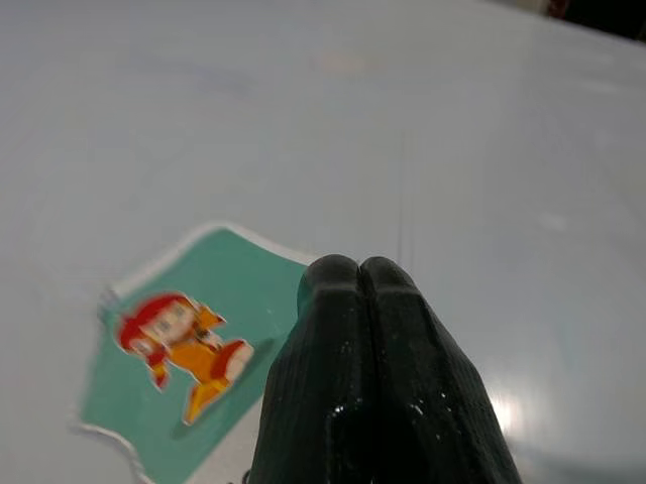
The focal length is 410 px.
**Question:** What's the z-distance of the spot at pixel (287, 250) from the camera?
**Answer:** The spot at pixel (287, 250) sits about 156mm away.

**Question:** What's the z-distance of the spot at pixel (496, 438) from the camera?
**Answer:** The spot at pixel (496, 438) sits about 60mm away.

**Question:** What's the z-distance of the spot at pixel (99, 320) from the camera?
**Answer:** The spot at pixel (99, 320) sits about 132mm away.

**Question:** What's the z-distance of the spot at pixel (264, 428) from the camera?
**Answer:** The spot at pixel (264, 428) sits about 61mm away.

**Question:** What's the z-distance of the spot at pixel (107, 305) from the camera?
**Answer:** The spot at pixel (107, 305) sits about 137mm away.

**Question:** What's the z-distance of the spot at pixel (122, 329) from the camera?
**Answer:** The spot at pixel (122, 329) sits about 130mm away.

